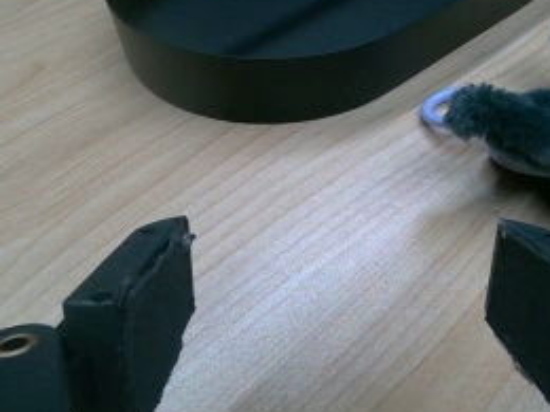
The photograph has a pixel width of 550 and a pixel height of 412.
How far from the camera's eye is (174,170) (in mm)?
178

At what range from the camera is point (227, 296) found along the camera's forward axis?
144 mm

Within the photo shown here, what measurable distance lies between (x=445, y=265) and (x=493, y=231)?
0.076 ft

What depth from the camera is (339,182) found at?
0.170 meters

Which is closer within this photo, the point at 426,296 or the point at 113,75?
the point at 426,296

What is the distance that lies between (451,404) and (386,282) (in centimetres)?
4.0

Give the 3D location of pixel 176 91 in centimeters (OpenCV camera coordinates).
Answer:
(-4.0, -4.7, 19.2)

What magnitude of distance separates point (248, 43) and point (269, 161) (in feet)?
0.243

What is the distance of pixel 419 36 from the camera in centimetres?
19.0

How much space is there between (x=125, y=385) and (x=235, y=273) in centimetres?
8.0

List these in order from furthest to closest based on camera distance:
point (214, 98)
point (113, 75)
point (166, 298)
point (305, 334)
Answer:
point (113, 75), point (214, 98), point (305, 334), point (166, 298)

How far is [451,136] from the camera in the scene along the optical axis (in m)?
0.181

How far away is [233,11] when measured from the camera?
0.782ft

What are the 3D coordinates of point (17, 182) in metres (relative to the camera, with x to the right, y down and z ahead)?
(-0.097, -0.009, 0.178)

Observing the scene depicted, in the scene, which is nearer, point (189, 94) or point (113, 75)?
point (189, 94)

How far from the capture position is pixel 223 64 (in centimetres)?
17.2

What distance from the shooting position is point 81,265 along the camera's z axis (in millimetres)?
154

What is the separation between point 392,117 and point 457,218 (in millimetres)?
55

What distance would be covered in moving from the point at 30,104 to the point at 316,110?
0.411ft

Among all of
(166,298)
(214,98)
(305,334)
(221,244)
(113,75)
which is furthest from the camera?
(113,75)

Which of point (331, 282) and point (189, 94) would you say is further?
point (189, 94)

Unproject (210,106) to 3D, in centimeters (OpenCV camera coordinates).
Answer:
(-2.6, -4.0, 18.9)

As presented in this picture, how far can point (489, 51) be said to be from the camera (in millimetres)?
214
